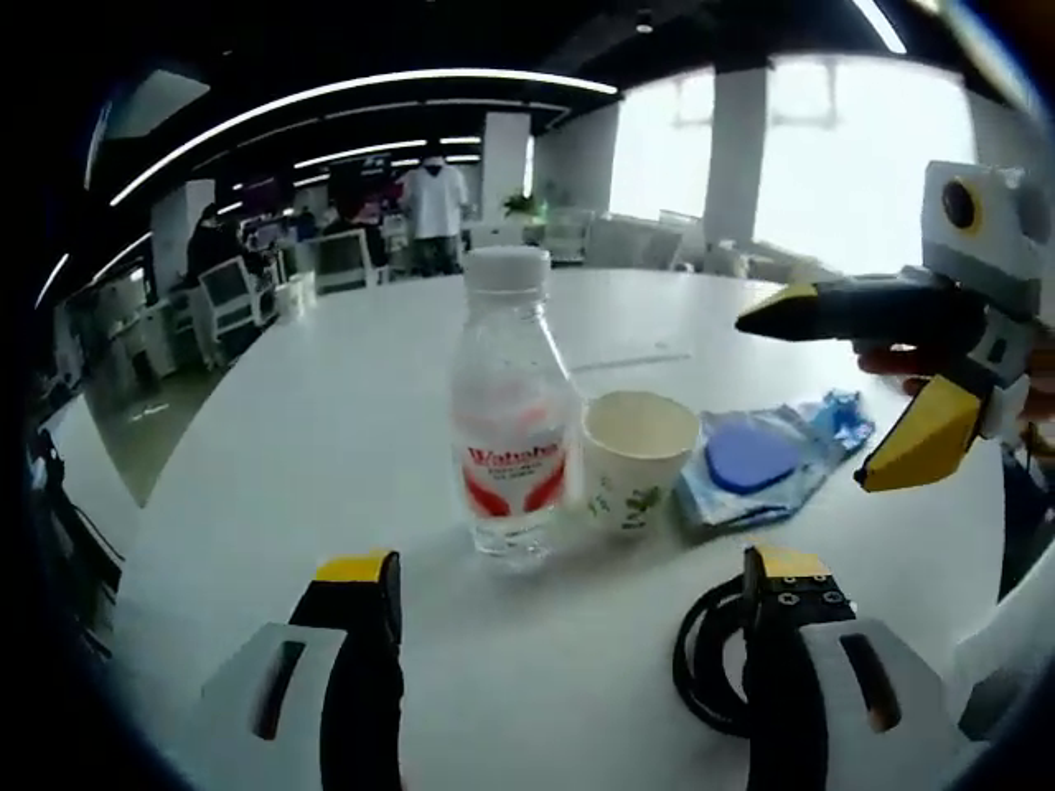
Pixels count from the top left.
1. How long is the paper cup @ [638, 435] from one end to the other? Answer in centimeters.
Maybe 9 cm.
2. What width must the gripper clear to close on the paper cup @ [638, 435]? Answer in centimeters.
roughly 6 cm
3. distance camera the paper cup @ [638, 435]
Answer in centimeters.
Approximately 23 cm.
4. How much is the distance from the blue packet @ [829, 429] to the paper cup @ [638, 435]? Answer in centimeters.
Roughly 25 cm in a straight line.
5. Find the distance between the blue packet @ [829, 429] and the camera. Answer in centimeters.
The camera is 30 cm from the blue packet @ [829, 429].
